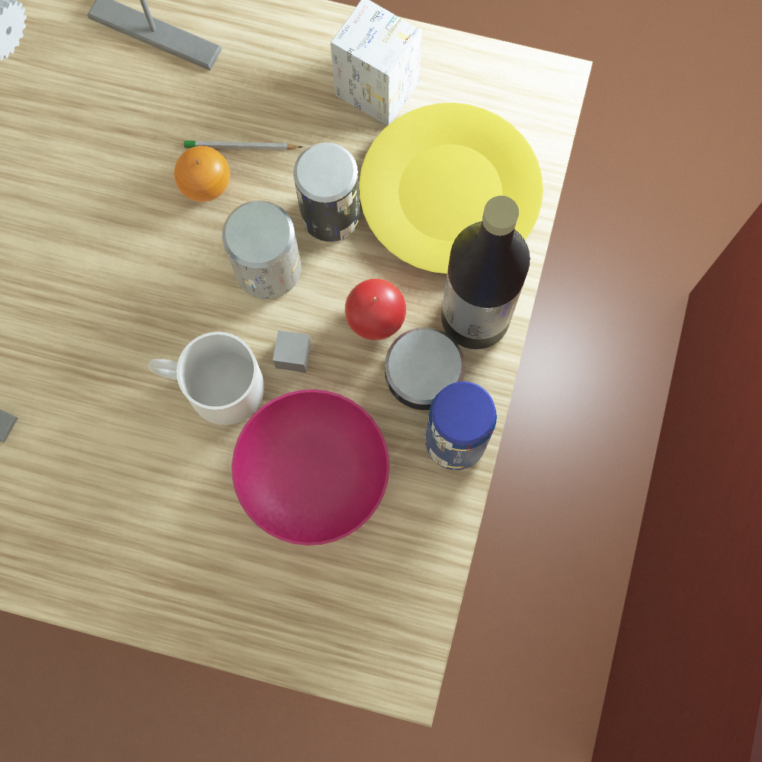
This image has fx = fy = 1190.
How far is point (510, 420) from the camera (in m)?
1.97
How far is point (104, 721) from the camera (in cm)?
185.2
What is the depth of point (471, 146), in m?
1.35
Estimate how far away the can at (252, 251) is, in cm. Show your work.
Physical size ≈ 7.1 cm
Edges: (227, 257), (296, 242)
Apparent size = √((296 − 227)² + (257 − 242)²) = 71 px
Depth = focal length × physical size ÷ apparent size = 1190 × 7.1 ÷ 71 = 119.0 cm
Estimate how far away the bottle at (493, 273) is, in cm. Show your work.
Physical size ≈ 7.4 cm
Edges: (448, 266), (525, 278)
Apparent size = √((525 − 448)² + (278 − 266)²) = 78 px
Depth = focal length × physical size ÷ apparent size = 1190 × 7.4 ÷ 78 = 112.9 cm
